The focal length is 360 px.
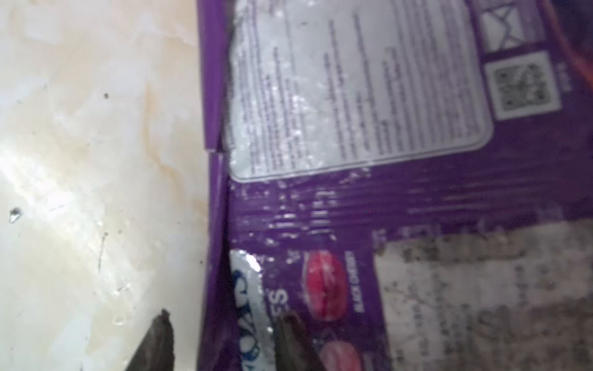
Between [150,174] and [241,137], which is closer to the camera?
[241,137]

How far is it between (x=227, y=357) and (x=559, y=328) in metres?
0.081

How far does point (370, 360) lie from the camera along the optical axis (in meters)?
0.105

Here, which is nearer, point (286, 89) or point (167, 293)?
point (286, 89)

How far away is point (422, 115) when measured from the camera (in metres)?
0.091

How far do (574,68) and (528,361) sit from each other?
2.61 inches

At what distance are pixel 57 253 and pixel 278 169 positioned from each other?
3.13 inches

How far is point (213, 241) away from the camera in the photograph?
9.7 cm

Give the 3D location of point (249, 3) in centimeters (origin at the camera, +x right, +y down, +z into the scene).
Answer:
(-1.3, -4.6, 9.1)

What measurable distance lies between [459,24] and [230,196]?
68 millimetres

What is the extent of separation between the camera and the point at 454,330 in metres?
0.103

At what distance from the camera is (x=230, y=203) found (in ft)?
0.312

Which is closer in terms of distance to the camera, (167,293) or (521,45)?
(521,45)

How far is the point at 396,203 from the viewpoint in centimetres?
9.5

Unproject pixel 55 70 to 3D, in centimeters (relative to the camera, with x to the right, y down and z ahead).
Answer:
(-7.9, -3.5, 10.1)

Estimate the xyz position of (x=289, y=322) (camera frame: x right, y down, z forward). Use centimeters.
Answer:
(-0.3, 3.0, 9.4)

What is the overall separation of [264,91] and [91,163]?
6.4cm

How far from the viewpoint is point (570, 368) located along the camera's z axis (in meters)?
0.110

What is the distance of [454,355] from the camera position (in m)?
0.105

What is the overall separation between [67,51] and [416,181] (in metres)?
0.110

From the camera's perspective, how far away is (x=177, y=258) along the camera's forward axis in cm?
11.6
